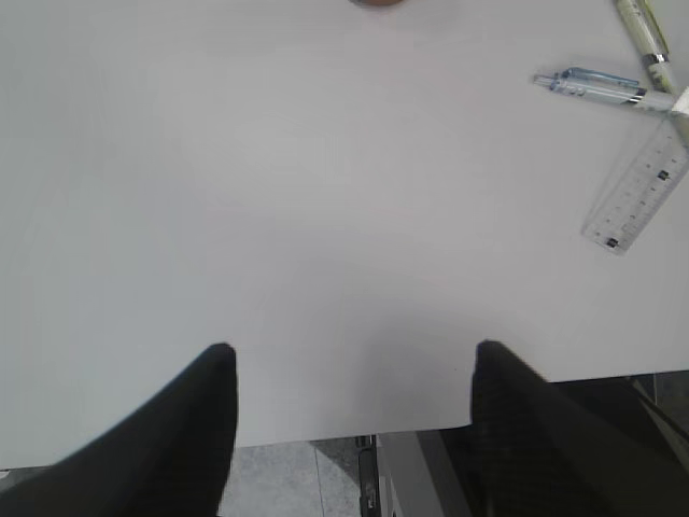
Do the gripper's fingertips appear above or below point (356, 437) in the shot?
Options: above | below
above
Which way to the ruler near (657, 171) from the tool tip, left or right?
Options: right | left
right
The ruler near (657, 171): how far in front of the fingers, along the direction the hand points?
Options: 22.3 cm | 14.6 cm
22.3 cm
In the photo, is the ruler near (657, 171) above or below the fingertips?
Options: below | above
above
